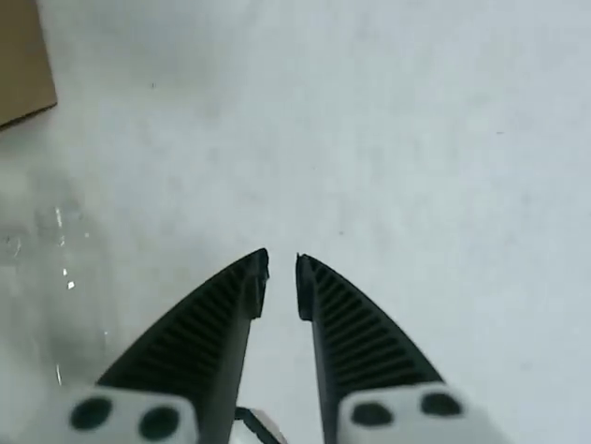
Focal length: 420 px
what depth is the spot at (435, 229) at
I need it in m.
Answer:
0.210 m
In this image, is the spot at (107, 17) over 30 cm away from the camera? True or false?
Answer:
false
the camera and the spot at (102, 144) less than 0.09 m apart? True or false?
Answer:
false
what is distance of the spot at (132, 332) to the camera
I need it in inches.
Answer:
9.8 in
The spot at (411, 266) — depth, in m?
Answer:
0.220 m
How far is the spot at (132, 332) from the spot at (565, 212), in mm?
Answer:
237 mm
